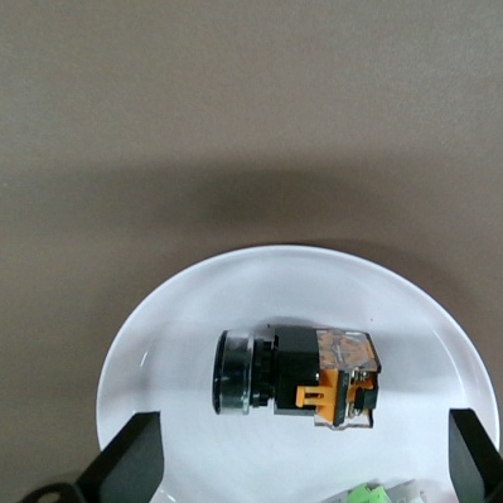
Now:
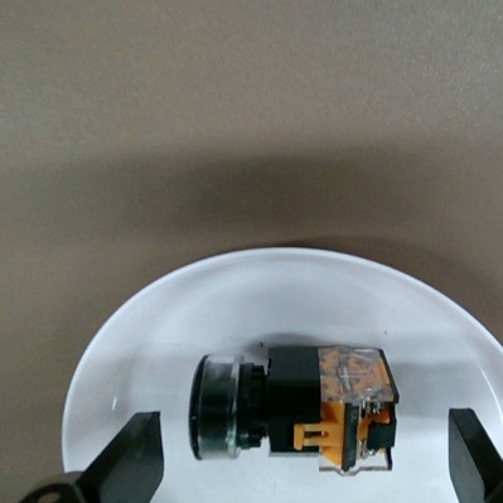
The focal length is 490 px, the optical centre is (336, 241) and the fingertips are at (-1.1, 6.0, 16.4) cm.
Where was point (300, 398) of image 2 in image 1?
[302, 365]
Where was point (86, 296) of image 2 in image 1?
[121, 280]
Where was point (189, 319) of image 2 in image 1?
[208, 303]
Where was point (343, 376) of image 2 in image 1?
[337, 351]
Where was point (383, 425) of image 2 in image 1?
[368, 390]
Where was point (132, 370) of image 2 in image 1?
[161, 342]
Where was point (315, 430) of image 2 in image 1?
[314, 392]
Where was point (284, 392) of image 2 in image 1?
[290, 361]
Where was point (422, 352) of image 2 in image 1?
[401, 336]
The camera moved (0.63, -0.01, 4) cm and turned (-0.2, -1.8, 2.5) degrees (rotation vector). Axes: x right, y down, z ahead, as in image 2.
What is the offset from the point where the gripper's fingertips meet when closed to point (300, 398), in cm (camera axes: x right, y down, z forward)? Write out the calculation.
Match in image 1: (302, 365)
Lens distortion: small
Without the rotation = (302, 365) rotated by (0.2, 1.8, -2.5) degrees = (323, 364)
Parallax in y = 364 − 398 = -34 px
Pixels from centre = 364 − 241 = 123 px
Depth = (focal length × move down − pixels from centre × move ahead) / parallax = (490 × (-0.01) − 123 × 4) / (-34) = (-4.9 − 492) / (-34) = -496.9 / (-34) = 14.6 cm
Right of the camera = (x − centre x) × depth / focal length = (300 − 336) × 14.6 / 490 = -1.1 cm
Down from the camera = (y − centre y) × depth / focal length = (398 − 241) × 14.6 / 490 = 4.7 cm
From the fingertips = (right, down, depth) − fingertips = (-1.1, 4.7, 14.6) − (-1.1, 6.0, 16.4) = (0.0, -1.3, -1.8) cm
Is that point where the fingertips would close? maybe
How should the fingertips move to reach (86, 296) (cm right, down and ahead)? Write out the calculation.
Match in image 1: (121, 280)
Lens distortion: small
Without the rotation = (121, 280) rotated by (0.2, 1.8, -2.5) degrees = (141, 287)
Parallax in x = 141 − 86 = 55 px
Pixels from centre = 141 − 336 = -195 px
Depth = (focal length × move right − pixels from centre × move ahead) / parallax = (490 × 0.63 − (-195) × 4) / 55 = (308.7 − (-780)) / 55 = 1088.7 / 55 = 19.8 cm
Right of the camera = (x − centre x) × depth / focal length = (86 − 336) × 19.8 / 490 = -10.1 cm
Down from the camera = (y − centre y) × depth / focal length = (296 − 241) × 19.8 / 490 = 2.2 cm
From the fingertips = (right, down, depth) − fingertips = (-10.1, 2.2, 19.8) − (-1.1, 6.0, 16.4) = (-9.0, -3.8, 3.4) cm
Is that point where the fingertips would close? no
